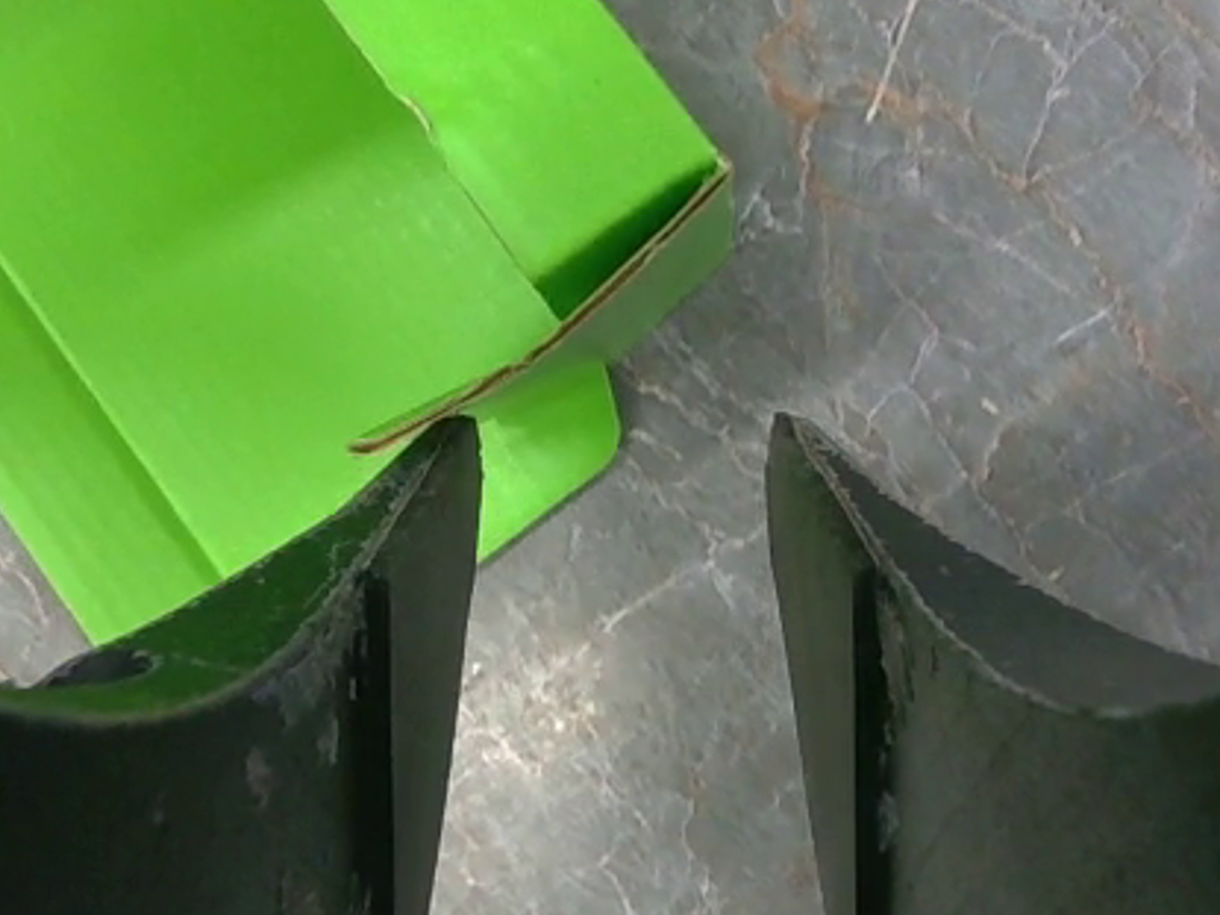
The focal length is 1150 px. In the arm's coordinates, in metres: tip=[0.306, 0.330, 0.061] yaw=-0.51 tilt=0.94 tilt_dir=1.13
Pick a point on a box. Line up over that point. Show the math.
Box: at (201, 157)
Spot straight below the gripper: (643, 427)
Offset right in the image ≈ -0.078 m
Offset up in the image ≈ 0.048 m
Image right, in the arm's axes = (cos(yaw), sin(yaw)) = (cos(-0.51), sin(-0.51)) = (0.873, -0.488)
Image up, in the arm's axes = (-sin(yaw), cos(yaw)) = (0.488, 0.873)
Move = offset right × image right + offset up × image up = -0.078 × (0.873, -0.488) + 0.048 × (0.488, 0.873) = (-0.045, 0.080) m
Target = tip + move = (0.306, 0.330) + (-0.045, 0.080) = (0.261, 0.410) m
Length of the move = √((-0.045)² + 0.080²) = 0.092 m
Lined up before moving (within 0.02 m)? 0.092 ≥ 0.02, so no
